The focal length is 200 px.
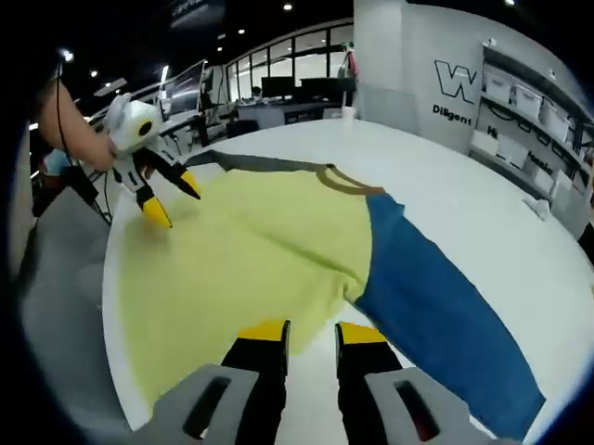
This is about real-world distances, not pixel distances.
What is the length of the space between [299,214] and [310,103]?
7.681 ft

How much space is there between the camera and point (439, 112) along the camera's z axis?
5.413ft

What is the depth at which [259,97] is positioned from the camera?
7.433 ft

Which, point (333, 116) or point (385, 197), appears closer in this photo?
point (385, 197)

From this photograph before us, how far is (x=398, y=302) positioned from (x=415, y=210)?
0.178 m

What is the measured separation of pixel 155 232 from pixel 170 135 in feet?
3.057

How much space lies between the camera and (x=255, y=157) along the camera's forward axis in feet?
1.510

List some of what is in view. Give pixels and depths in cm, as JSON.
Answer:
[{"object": "blue sleeve", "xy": [446, 315], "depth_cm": 14.7}, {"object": "shirt", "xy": [251, 242], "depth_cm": 23.1}]

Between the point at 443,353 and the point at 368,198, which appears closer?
the point at 443,353

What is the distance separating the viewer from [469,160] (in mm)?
580

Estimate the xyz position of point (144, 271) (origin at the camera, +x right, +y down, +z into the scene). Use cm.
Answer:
(-21.6, 5.1, 19.0)

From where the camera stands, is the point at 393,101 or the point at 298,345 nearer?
the point at 298,345

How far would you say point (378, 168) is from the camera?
40.7cm

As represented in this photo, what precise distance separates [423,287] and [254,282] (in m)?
0.175

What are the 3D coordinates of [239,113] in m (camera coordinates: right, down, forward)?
(-1.015, -1.775, 2.422)

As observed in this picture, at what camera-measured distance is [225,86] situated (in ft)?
14.846

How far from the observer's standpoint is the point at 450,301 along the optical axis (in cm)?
15.8

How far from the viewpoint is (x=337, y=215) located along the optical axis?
268 millimetres
